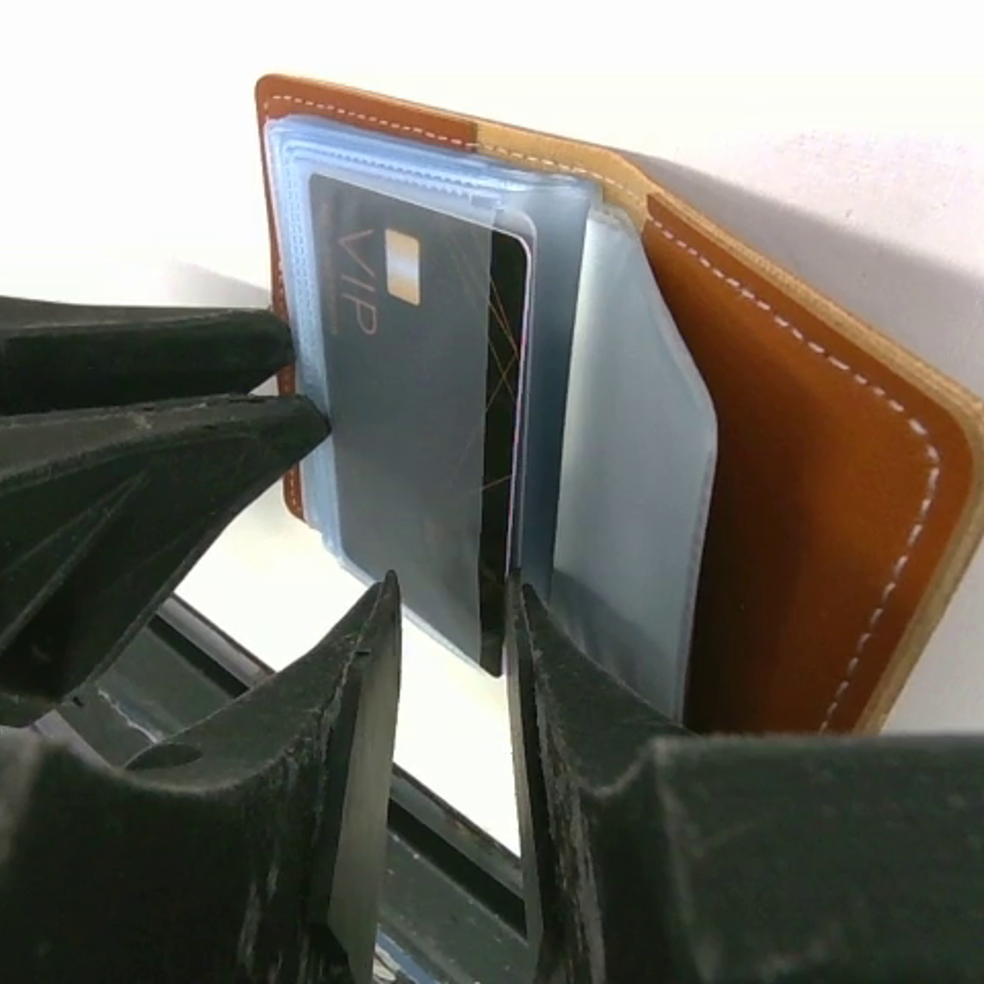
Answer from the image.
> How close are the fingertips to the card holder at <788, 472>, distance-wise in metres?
Approx. 0.067 m
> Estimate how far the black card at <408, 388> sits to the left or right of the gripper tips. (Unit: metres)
Left by 0.007 m
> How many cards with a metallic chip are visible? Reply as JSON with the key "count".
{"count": 1}
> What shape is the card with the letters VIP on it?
It is a rectangle with rounded corners.
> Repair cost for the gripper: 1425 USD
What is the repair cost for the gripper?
1425 USD
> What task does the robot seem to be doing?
It seems to be handling a card in the clear sleeves of an open brown wallet, either putting it in or taking it out.
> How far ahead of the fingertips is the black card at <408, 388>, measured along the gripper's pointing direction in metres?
Approx. 0.025 m
